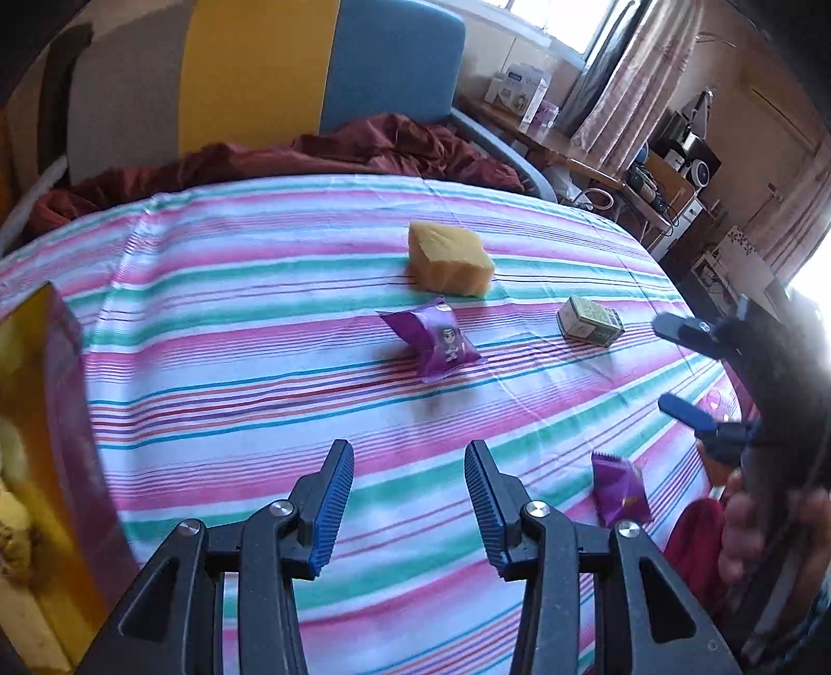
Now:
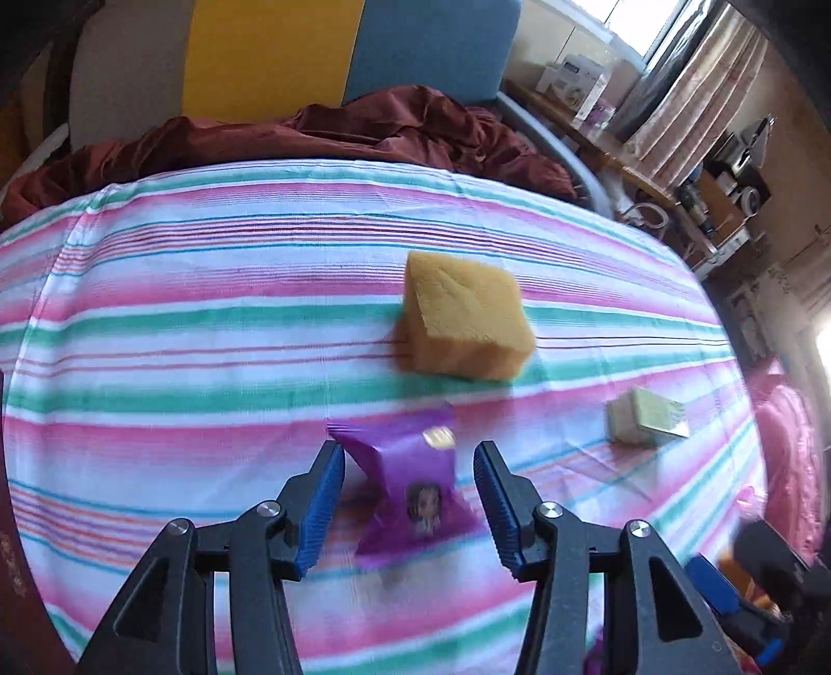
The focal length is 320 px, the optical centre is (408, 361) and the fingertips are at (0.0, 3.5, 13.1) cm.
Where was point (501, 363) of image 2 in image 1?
[475, 279]
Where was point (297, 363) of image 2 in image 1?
[351, 288]
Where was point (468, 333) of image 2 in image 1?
[452, 258]
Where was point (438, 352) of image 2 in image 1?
[437, 274]
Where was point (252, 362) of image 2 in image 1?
[321, 288]
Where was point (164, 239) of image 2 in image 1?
[234, 225]
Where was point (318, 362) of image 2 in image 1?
[363, 287]
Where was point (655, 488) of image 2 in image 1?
[613, 374]
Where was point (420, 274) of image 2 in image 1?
[418, 231]
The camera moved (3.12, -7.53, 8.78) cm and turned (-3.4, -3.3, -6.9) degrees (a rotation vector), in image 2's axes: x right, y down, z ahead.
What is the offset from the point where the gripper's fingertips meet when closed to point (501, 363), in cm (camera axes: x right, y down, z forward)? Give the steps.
Same point in image 1: (475, 279)
Lens distortion: small
Without the rotation = (475, 279) rotated by (3.4, 3.3, 6.9) degrees = (507, 267)
Shift in y = 267 - 363 = -96 px
Pixels from centre = 267 - 361 = -94 px
Depth = (focal length × move down - pixels from centre × move ahead) / shift = (320 × (-7.53) - (-94) × 8.78) / (-96) = (-2409.6 - (-825.32)) / (-96) = -1584.28 / (-96) = 16.5 cm
Right of the camera = (x - centre x) × depth / focal length = (501 - 408) × 16.5 / 320 = 4.8 cm
Down from the camera = (y - centre y) × depth / focal length = (363 - 361) × 16.5 / 320 = 0.1 cm
Offset = (right, down, depth) - fingertips = (4.8, 0.1, 16.5) - (0.0, 3.5, 13.1) = (4.8, -3.4, 3.4) cm
Between the fingers? no
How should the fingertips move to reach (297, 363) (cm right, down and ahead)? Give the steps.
Same point in image 1: (351, 288)
Lens distortion: small
Without the rotation = (351, 288) rotated by (3.4, 3.3, 6.9) degrees = (379, 263)
Shift in y = 263 - 363 = -100 px
Pixels from centre = 263 - 361 = -98 px
Depth = (focal length × move down - pixels from centre × move ahead) / shift = (320 × (-7.53) - (-98) × 8.78) / (-100) = (-2409.6 - (-860.44)) / (-100) = -1549.16 / (-100) = 15.5 cm
Right of the camera ≈ -5.6 cm
Down from the camera ≈ 0.1 cm
Offset = (right, down, depth) - fingertips = (-5.6, 0.1, 15.5) - (0.0, 3.5, 13.1) = (-5.6, -3.4, 2.4) cm
Between the fingers? no
